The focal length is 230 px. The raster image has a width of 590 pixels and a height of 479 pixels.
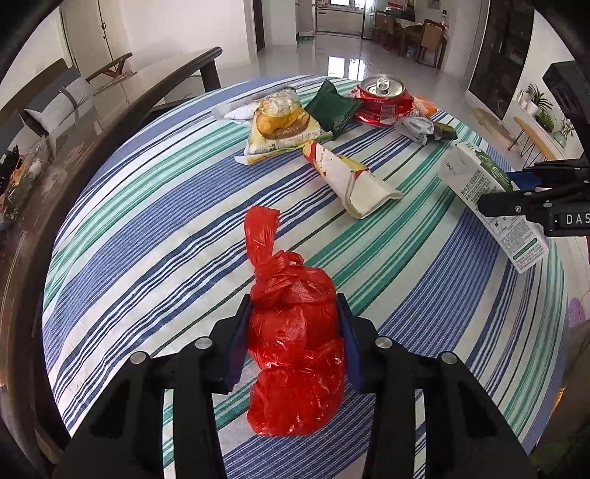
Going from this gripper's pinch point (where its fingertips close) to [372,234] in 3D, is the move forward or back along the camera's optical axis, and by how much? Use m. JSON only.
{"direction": "forward", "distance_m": 0.027}

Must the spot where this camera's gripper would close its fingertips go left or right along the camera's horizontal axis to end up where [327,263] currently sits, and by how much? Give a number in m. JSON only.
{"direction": "right", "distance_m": 0.022}

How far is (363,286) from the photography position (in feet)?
0.452

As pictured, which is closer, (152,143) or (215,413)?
(215,413)

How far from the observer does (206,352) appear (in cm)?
7.1

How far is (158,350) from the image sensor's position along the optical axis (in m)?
0.116

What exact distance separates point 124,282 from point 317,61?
2.683 m

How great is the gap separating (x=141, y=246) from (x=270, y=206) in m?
0.114

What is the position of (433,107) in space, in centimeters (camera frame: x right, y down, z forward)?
(19.3, -19.3, 22.4)

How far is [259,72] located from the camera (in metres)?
1.605

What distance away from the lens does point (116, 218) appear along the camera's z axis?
17.2cm

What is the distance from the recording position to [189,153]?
0.214 meters

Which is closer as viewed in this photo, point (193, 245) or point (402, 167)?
point (193, 245)

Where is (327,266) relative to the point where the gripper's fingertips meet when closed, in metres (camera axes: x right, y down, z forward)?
(0.021, -0.022, 0.015)

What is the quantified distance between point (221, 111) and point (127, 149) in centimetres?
18.4

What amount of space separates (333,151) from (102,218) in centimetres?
25.2

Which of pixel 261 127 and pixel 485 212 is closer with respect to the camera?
pixel 485 212

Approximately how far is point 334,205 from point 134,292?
0.550 feet

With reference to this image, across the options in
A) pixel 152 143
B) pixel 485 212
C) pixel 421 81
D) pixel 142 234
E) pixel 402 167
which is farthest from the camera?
pixel 421 81

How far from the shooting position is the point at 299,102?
18.7 centimetres

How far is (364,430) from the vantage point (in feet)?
0.301

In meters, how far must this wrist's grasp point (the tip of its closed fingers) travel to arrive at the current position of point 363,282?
0.047

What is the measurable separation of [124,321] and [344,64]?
2.713 meters

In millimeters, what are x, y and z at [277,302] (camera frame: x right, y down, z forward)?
(-8, 27, 106)

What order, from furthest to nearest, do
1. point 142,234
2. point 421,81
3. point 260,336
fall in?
point 421,81
point 142,234
point 260,336

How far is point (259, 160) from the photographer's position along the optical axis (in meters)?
0.185

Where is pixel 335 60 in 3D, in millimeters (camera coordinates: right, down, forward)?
(462, -2114, 1883)
